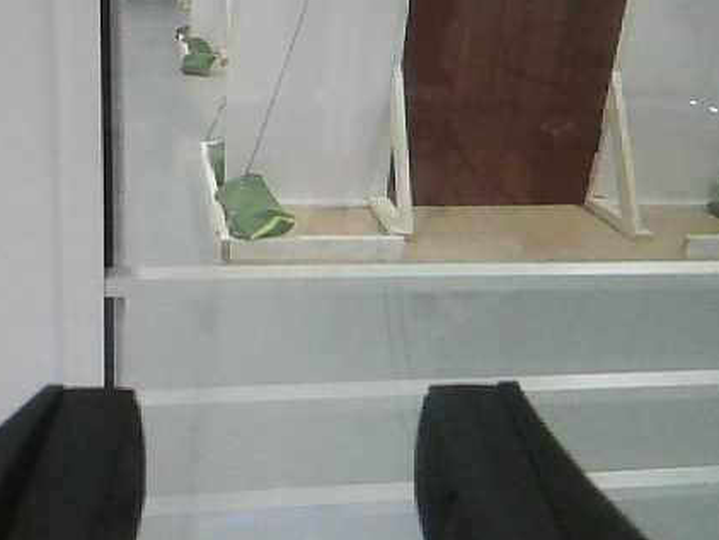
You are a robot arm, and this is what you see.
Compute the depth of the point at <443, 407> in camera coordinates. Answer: 10.7cm.
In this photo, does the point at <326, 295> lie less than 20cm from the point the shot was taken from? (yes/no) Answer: No.
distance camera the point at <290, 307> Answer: 41.3cm.
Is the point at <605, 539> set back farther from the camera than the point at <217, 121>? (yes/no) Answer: No.
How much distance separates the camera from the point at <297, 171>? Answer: 39.0cm.
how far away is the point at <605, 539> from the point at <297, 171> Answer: 31.6cm.
